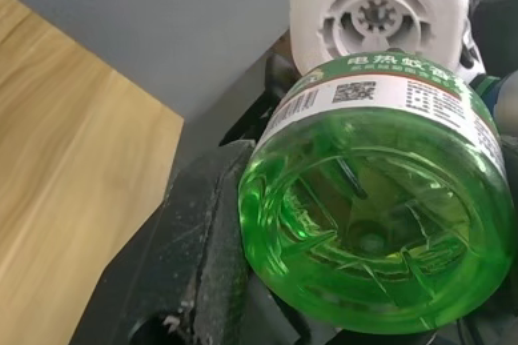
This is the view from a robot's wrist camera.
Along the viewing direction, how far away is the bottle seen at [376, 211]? 9 cm
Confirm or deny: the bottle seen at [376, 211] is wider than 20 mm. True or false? true
